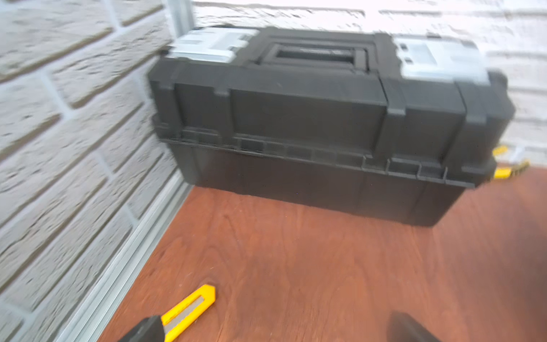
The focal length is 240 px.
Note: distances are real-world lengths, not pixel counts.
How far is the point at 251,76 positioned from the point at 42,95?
0.207m

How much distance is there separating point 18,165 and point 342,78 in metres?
0.330

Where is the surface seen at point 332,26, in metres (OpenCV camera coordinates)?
(0.109, -0.246, 0.456)

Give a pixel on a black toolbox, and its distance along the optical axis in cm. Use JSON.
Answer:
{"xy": [310, 112], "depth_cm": 27.3}

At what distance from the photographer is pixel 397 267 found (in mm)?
308

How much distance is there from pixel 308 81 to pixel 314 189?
0.144 metres

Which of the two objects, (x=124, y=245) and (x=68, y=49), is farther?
(x=124, y=245)

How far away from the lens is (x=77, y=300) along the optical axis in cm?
29.8

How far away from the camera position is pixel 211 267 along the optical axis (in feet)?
1.065

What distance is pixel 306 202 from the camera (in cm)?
38.5

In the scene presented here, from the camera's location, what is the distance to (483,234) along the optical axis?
33.7cm

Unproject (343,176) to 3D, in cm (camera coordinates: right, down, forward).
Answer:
(9.1, 0.8, 31.5)

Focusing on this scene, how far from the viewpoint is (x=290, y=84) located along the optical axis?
10.90 inches

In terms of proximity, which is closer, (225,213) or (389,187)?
(389,187)

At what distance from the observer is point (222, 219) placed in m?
0.385

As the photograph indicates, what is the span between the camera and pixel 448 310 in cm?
26.8

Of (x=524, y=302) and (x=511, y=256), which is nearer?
(x=524, y=302)

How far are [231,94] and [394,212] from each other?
0.881 ft

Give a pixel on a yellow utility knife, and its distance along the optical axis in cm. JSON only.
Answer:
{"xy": [191, 311], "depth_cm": 27.2}
